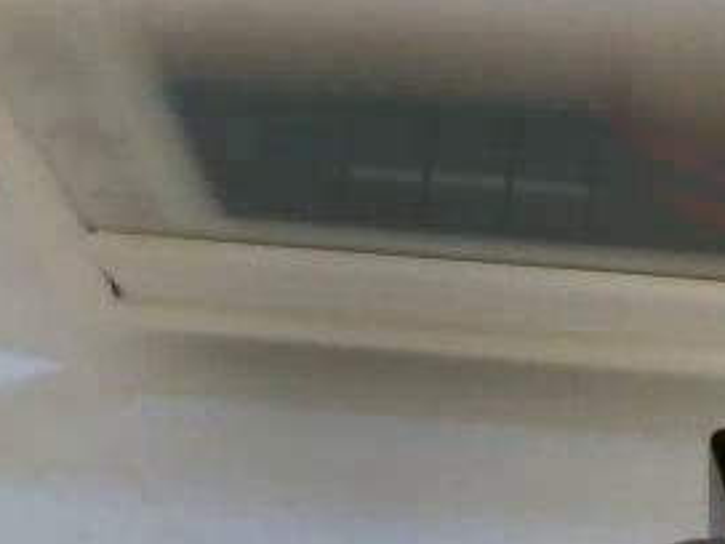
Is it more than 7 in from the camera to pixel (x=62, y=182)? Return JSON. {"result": true}
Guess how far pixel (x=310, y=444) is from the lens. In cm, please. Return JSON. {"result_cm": 46.8}
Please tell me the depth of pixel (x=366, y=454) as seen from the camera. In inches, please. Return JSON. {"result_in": 18.3}
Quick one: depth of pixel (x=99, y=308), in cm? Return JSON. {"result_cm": 46.3}
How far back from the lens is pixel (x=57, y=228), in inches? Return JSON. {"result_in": 17.1}
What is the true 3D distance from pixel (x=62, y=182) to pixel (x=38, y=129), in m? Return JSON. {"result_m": 0.021}
